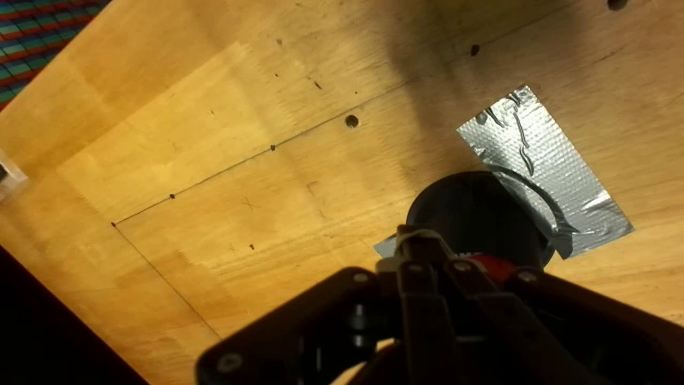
Looking from the camera, how much further away is pixel (79, 275) than pixel (317, 52) in centimeters? Answer in JSON. -> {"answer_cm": 25.5}
Looking from the camera, how much further away is pixel (31, 251) than pixel (339, 77) in centimeters? Answer in JSON. -> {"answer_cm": 25.1}
Looking from the camera, how much further away is pixel (49, 153) than pixel (404, 84) in centimeters? Answer in JSON. -> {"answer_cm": 13.7}
